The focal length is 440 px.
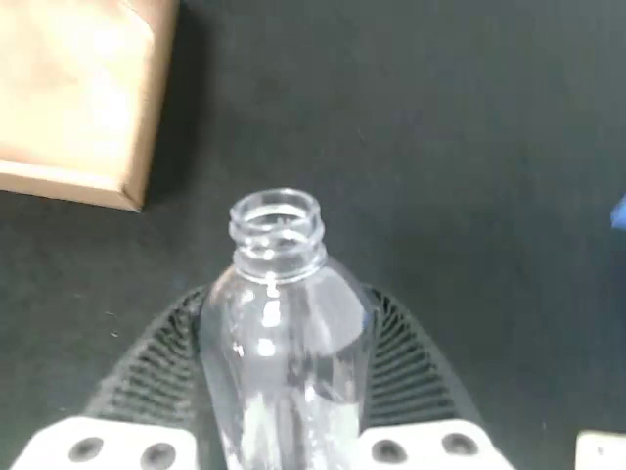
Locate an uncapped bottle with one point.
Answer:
(278, 235)

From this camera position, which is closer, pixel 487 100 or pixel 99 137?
pixel 99 137

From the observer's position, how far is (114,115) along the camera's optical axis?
0.274 meters

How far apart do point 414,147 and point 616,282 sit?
17.1cm

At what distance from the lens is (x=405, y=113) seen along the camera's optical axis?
307 mm

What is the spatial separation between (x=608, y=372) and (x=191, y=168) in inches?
12.22

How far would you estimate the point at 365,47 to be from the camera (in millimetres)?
309

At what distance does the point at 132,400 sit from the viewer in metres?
0.086

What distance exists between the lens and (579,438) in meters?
0.292

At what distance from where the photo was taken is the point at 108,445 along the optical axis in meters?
0.074

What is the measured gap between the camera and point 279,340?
0.345 feet

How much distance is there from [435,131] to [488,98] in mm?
48

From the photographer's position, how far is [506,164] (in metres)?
0.313

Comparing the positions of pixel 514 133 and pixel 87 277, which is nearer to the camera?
pixel 87 277

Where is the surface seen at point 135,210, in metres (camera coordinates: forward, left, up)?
(0.268, 0.103, 0.012)

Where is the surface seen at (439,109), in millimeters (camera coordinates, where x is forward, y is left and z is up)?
(311, -92, 84)

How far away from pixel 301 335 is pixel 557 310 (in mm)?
263
